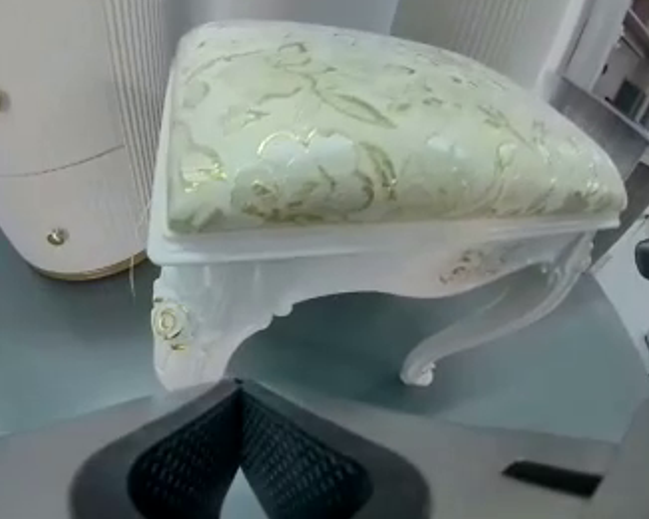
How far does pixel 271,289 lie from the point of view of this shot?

~142 mm.

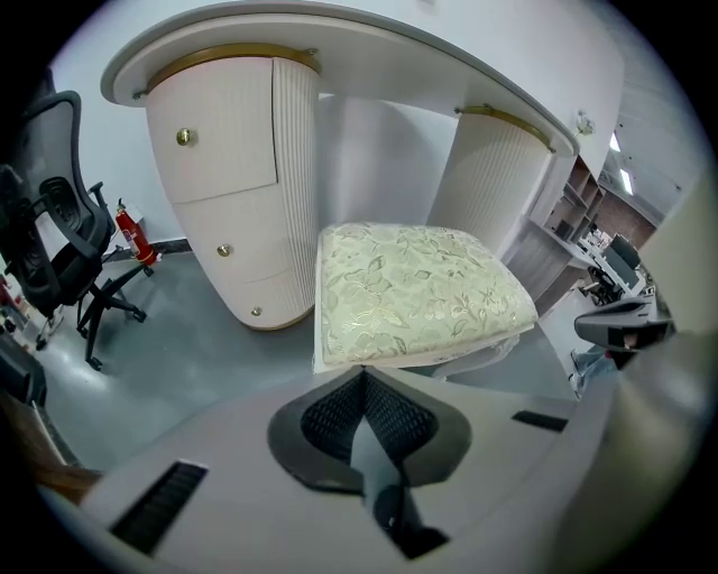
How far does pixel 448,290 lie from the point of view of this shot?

~190 mm.

